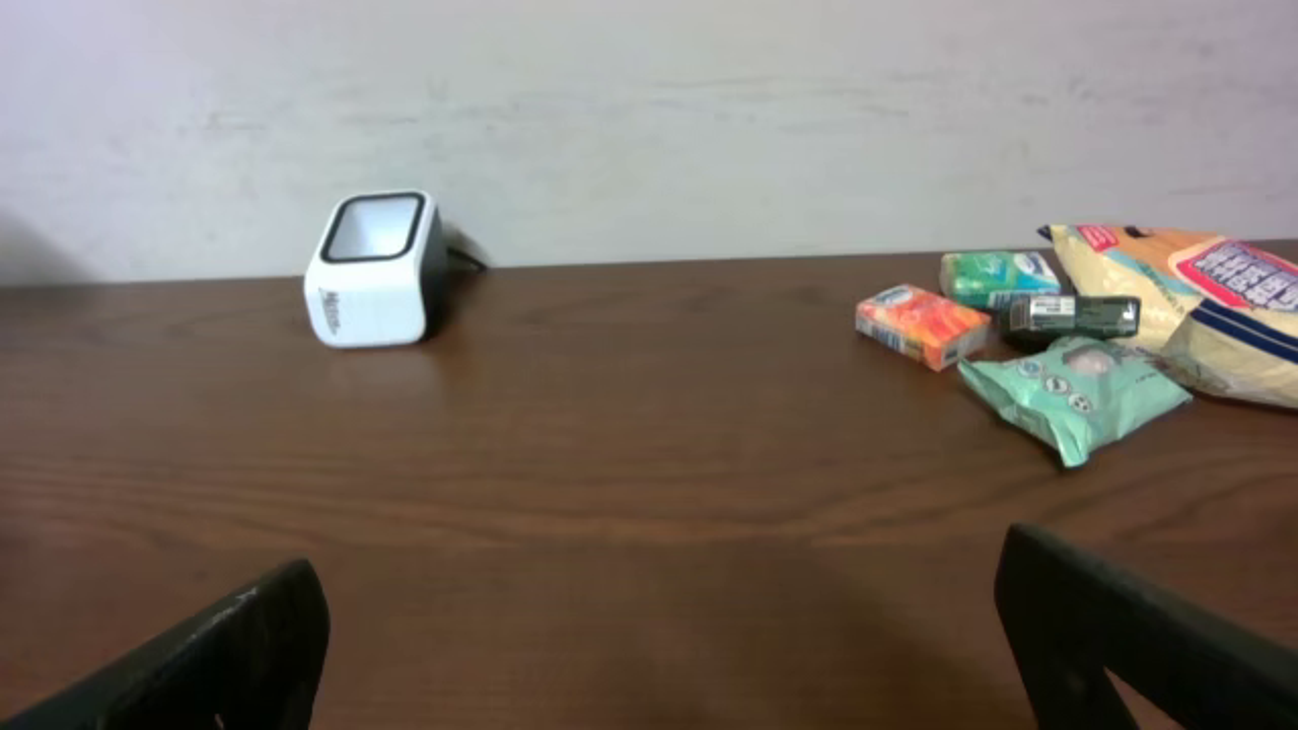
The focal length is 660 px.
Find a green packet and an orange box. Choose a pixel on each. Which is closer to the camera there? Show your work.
Green packet: at (1075, 392), depth: about 35.1 cm
Orange box: at (923, 321), depth: about 43.0 cm
Compare the depths: 35.1 < 43.0
Answer: green packet
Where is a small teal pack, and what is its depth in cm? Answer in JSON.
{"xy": [998, 274], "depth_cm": 47.6}
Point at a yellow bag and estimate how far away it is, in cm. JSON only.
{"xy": [1197, 274], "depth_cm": 41.9}
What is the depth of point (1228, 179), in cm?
54.3
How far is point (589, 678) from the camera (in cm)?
26.4
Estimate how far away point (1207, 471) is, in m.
0.343
